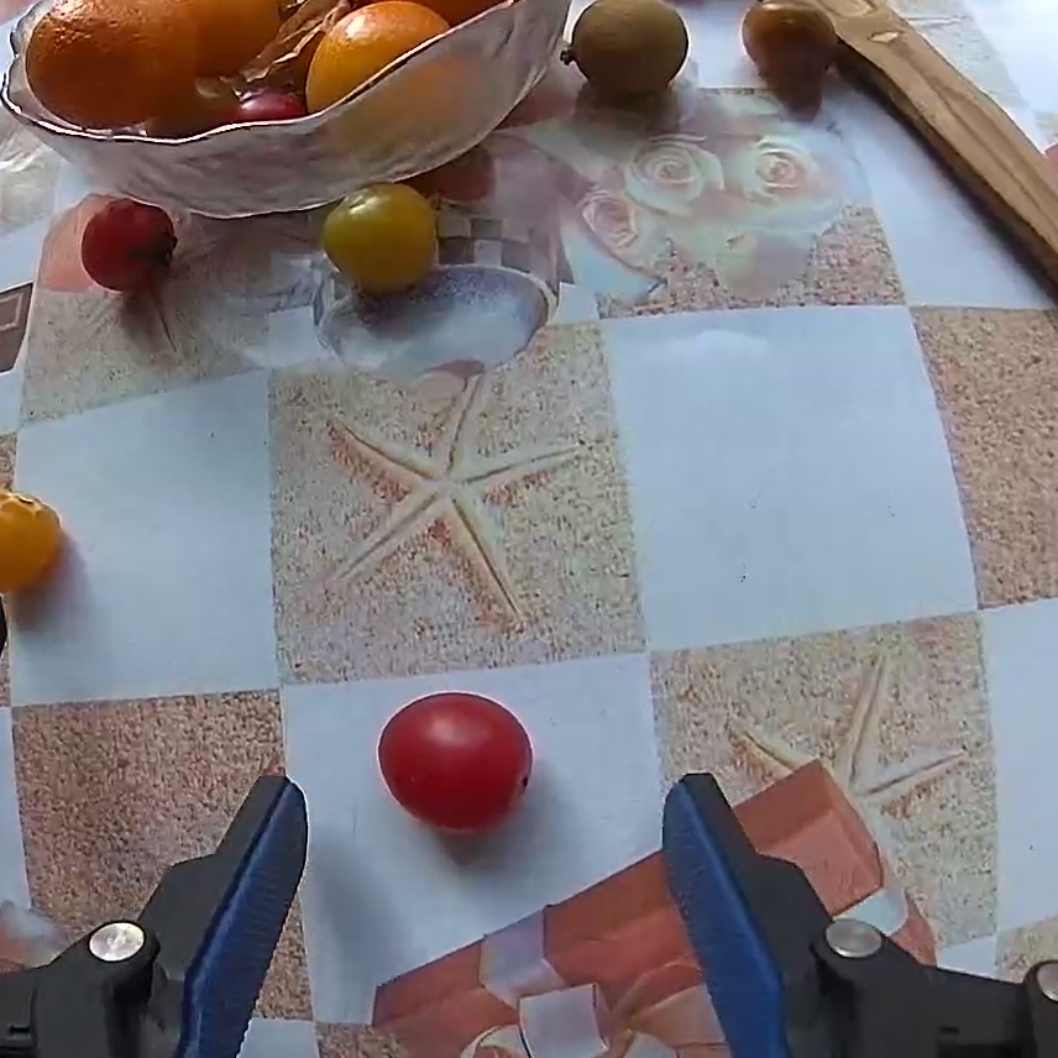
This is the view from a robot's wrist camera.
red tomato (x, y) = (455, 760)
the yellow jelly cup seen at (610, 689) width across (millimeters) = not in this picture
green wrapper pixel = no green wrapper visible
